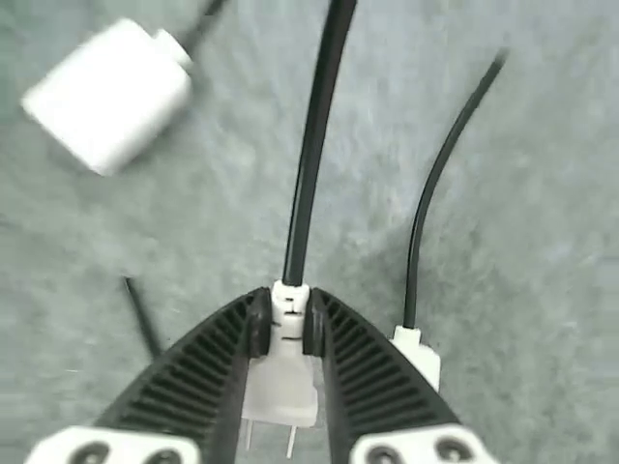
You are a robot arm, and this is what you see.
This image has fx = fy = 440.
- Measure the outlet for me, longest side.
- Approximately 6.3 centimeters
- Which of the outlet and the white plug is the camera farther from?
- The outlet
